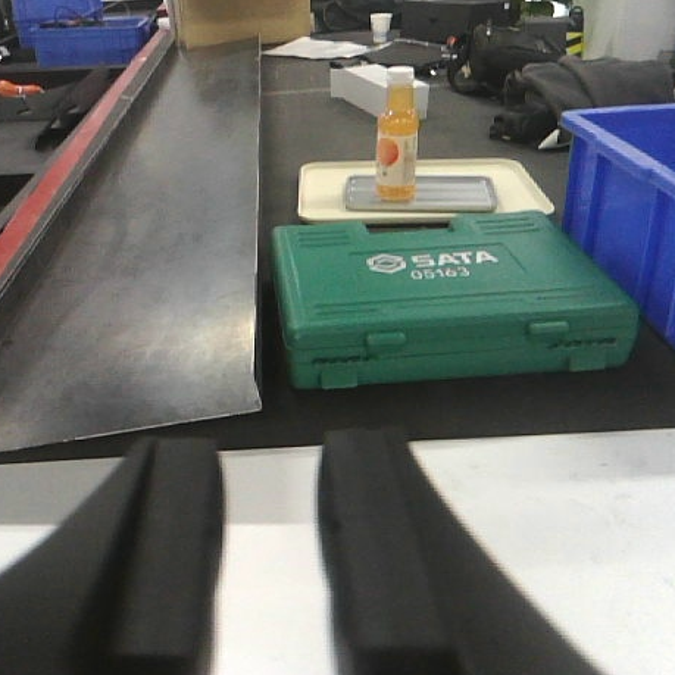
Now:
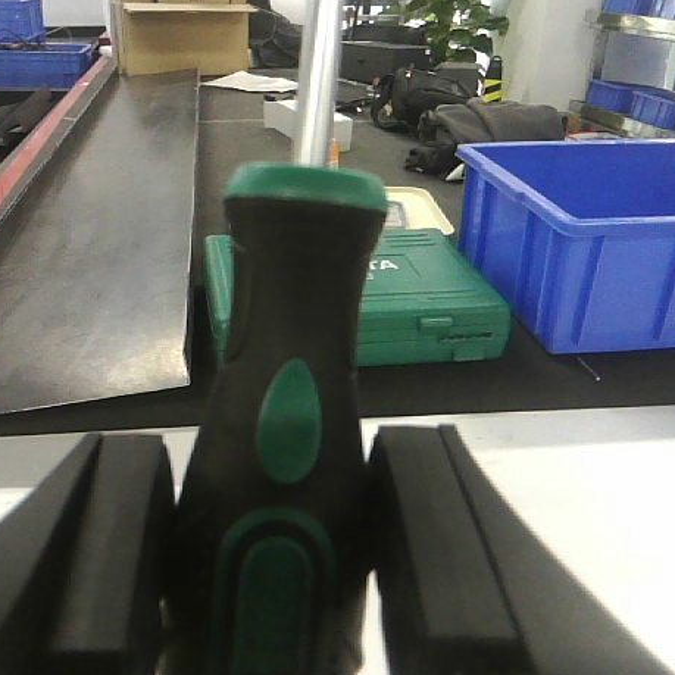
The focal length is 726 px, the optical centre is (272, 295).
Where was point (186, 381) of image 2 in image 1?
[256, 406]
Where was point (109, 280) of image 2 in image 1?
[169, 278]
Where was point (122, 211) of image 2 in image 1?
[182, 197]
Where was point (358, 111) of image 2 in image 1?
[431, 74]
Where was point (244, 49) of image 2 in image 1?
[307, 13]
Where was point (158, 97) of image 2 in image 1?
[217, 70]
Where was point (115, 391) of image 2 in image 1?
[177, 417]
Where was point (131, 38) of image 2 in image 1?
[188, 9]
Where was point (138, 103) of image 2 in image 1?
[197, 77]
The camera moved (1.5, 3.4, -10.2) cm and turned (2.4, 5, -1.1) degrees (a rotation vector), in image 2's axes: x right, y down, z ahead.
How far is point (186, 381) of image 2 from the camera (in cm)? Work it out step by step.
Same point in image 1: (256, 406)
Lens distortion: small
With the camera's turn undone = (256, 406) rotated by (-2.4, -5, 1.1) degrees = (190, 437)
Disparity in y = 437 − 381 = 56 px
Pixels from centre = 437 − 295 = 142 px
Depth = (focal length × move down − pixels from centre × move ahead) / disparity = (726 × 3.4 − 142 × (-10.2)) / 56 = (2468.4 − (-1448.4)) / 56 = 3916.8 / 56 = 69.9 cm
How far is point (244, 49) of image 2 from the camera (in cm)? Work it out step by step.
Same point in image 1: (307, 13)
Lens distortion: small
With the camera's turn undone = (307, 13) rotated by (-2.4, -5, 1.1) degrees = (249, 48)
Disparity in x = 249 − 244 = 5 px, too small to triangulate
Estimated depth ≈ 266.7 cm
